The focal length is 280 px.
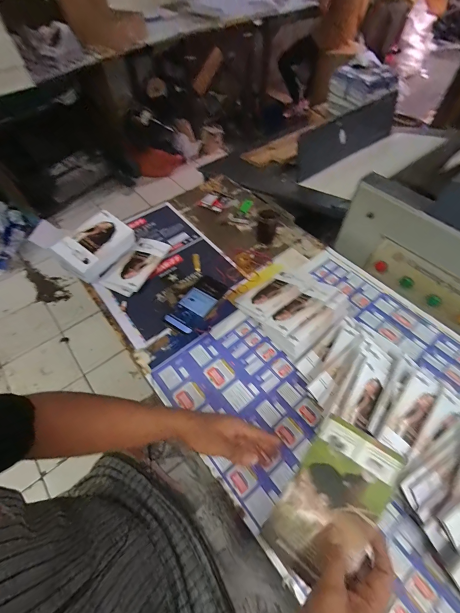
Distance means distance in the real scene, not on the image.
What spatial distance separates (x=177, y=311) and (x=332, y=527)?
45.6 centimetres

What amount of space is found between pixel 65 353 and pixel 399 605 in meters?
1.561

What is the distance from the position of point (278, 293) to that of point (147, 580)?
1.761 feet

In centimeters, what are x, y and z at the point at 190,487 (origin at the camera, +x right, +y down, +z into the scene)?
(-7.0, 32.1, 50.4)

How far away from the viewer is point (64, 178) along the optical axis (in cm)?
232.2

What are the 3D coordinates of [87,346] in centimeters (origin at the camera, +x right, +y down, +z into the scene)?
(-75.3, 21.2, 149.8)

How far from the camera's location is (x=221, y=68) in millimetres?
2030

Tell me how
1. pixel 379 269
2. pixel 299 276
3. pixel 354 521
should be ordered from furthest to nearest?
pixel 379 269 > pixel 299 276 > pixel 354 521

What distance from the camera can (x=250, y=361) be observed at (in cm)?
62.1

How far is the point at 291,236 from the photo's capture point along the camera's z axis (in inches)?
32.56

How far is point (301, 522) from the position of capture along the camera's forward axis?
340 mm

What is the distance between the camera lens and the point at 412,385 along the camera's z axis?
1.687 feet

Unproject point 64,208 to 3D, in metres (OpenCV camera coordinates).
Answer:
(-1.173, -0.695, 2.010)

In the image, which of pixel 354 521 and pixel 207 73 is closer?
pixel 354 521

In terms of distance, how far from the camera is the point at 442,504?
0.426 m

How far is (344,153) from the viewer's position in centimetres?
118.5

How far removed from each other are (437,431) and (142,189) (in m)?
2.525

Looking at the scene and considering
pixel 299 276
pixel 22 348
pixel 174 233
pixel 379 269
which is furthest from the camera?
pixel 22 348

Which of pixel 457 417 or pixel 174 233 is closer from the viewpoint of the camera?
pixel 457 417

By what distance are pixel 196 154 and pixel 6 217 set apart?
141.1cm

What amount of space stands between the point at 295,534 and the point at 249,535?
0.199 meters

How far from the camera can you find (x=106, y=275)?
750 mm
